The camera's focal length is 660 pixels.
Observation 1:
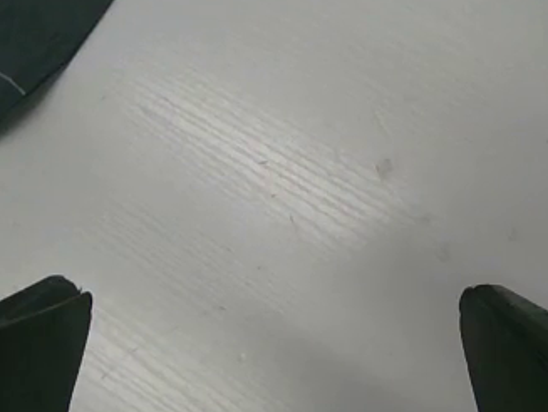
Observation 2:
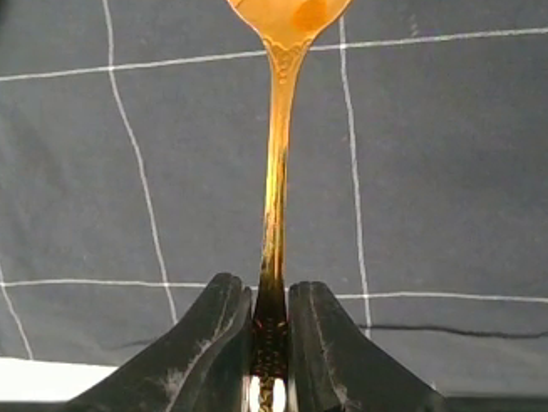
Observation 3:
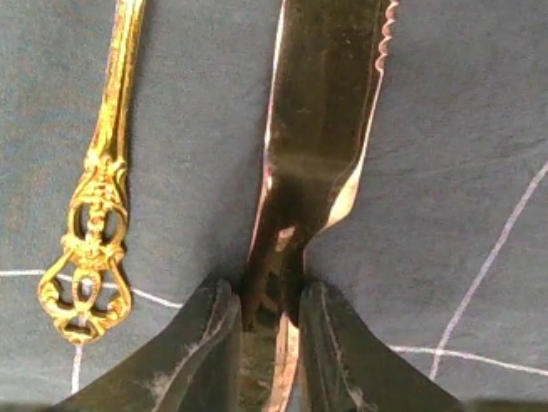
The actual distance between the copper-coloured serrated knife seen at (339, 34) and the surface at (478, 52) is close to 2.7 centimeters.
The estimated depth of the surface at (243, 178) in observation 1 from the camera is 30.8 centimeters.
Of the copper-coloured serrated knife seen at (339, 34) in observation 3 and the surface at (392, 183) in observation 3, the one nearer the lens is the copper-coloured serrated knife seen at (339, 34) in observation 3.
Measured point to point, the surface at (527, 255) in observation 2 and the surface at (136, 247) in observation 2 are 15.5 centimeters apart.
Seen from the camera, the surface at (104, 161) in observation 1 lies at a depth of 31.9 centimeters.
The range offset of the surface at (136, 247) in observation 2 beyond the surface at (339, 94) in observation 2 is 5.5 centimeters.
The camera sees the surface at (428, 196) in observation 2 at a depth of 22.8 centimeters.
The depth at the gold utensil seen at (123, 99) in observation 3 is 12.3 centimeters.
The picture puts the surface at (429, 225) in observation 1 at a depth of 29.6 centimeters.
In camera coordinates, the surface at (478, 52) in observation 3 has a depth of 11.9 centimeters.
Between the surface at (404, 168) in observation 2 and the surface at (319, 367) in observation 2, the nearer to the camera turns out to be the surface at (319, 367) in observation 2.
